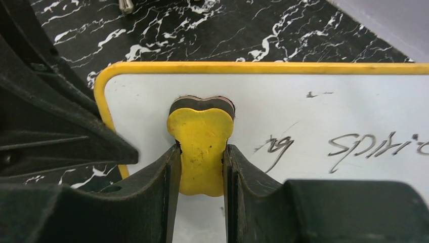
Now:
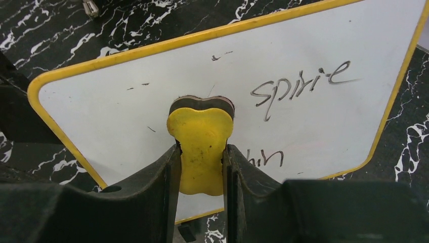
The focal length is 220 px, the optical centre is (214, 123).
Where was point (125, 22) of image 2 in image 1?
[159, 22]
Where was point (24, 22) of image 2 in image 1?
[51, 9]
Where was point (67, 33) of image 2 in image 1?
[95, 26]
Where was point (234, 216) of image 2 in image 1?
on the gripper
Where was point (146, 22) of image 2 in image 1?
[181, 25]
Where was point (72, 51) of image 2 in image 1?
[100, 45]
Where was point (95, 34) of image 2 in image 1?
[126, 31]
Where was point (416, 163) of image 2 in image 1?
out of view
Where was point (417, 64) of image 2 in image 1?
out of view
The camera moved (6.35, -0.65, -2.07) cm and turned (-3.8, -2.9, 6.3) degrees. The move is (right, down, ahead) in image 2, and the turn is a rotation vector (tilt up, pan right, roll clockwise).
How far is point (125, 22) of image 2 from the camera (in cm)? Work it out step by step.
Same point in image 1: (159, 22)
Lens distortion: small
Corrected for the turn = (159, 22) rotated by (3.8, 2.9, -6.3) degrees = (157, 11)
Parallax in x = 157 - 125 = 32 px
Pixels from centre = 157 - 214 = -57 px
Depth = (focal length * move right - pixels from centre * move ahead) / parallax = (220 * 6.35 - (-57) * (-2.07)) / 32 = (1397 - 117.99) / 32 = 1279.01 / 32 = 40.0 cm
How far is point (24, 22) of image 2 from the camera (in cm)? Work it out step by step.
Same point in image 1: (51, 9)
Lens distortion: small
Corrected for the turn = (51, 9) rotated by (3.8, 2.9, -6.3) degrees = (50, 13)
Parallax in x = 50 - 24 = 26 px
Pixels from centre = 50 - 214 = -164 px
Depth = (focal length * move right - pixels from centre * move ahead) / parallax = (220 * 6.35 - (-164) * (-2.07)) / 26 = (1397 - 339.48) / 26 = 1057.52 / 26 = 40.7 cm
